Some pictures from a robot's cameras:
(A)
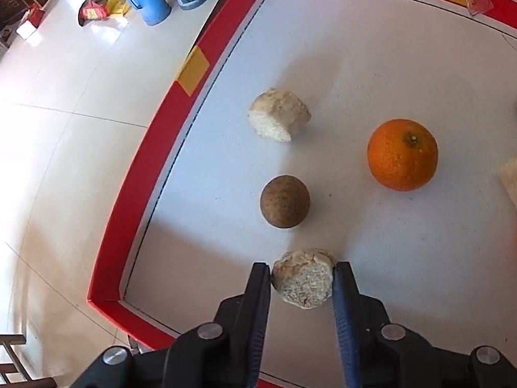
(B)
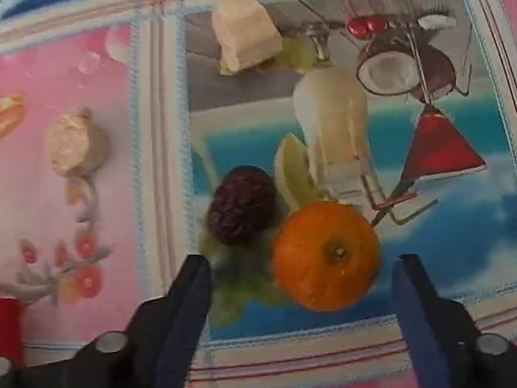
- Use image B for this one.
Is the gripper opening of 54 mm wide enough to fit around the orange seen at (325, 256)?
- Yes.
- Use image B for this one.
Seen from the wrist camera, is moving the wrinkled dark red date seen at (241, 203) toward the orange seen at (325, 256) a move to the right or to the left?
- Right.
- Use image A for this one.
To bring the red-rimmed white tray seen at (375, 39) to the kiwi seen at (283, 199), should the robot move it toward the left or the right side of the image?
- Left.
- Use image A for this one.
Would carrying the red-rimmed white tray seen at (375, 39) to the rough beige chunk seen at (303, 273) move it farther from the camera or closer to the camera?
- Closer.
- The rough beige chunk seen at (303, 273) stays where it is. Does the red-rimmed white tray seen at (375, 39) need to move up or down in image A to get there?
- Down.
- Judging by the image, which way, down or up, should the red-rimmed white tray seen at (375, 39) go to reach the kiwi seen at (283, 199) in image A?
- Down.
